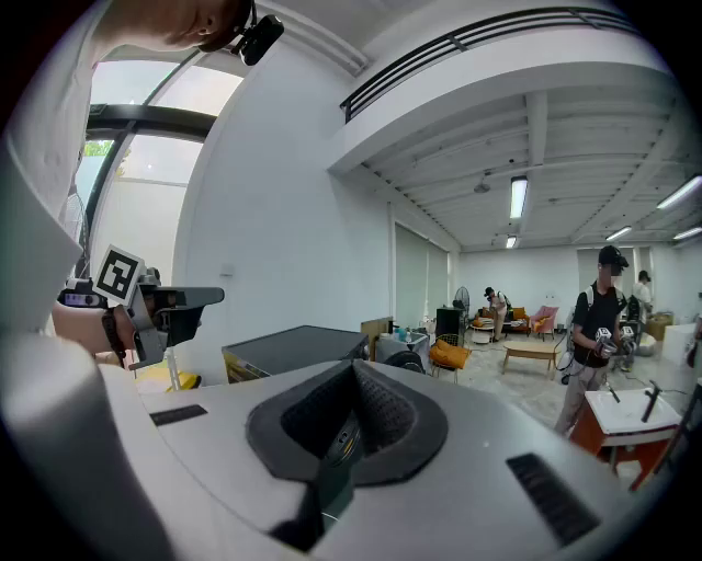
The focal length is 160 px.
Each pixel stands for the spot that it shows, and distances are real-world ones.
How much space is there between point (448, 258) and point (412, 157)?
4389 mm

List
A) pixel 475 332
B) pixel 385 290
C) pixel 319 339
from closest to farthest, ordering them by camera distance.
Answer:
pixel 319 339 → pixel 385 290 → pixel 475 332

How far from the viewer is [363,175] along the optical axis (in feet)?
6.178

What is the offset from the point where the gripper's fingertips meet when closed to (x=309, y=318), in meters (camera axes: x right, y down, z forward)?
(-0.402, 0.315, 1.368)

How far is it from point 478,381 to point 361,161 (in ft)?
11.451

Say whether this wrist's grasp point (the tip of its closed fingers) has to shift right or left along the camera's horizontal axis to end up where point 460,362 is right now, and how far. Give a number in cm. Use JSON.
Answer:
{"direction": "right", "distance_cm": 132.7}

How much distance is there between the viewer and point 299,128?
1.364m

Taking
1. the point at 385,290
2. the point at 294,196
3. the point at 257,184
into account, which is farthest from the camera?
the point at 385,290

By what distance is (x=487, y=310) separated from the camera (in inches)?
185.30

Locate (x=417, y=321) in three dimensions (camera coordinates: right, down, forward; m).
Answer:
(1.430, 0.976, 3.540)

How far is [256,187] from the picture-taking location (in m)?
1.138

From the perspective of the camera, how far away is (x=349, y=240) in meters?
1.845

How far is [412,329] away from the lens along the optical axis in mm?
3297

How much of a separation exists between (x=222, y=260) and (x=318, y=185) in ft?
3.795

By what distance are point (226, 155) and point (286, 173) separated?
21.65 inches

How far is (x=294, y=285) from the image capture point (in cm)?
138.4

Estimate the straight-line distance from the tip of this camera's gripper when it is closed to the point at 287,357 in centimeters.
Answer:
62.3

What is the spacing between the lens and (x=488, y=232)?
372.5cm

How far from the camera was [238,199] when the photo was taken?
1.050m

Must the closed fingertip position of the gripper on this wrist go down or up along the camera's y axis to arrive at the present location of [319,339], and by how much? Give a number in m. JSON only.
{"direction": "down", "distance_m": 0.276}

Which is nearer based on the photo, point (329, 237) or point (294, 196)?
point (294, 196)

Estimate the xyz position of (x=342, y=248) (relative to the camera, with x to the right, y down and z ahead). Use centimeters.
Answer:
(-12.4, -33.1, 177.1)

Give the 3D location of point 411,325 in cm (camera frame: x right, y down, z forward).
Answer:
(123.3, 101.6, 335.1)

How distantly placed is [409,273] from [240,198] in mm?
3015

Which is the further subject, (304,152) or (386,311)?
(386,311)

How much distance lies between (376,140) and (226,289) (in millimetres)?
1714

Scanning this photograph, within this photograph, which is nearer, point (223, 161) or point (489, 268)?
point (223, 161)
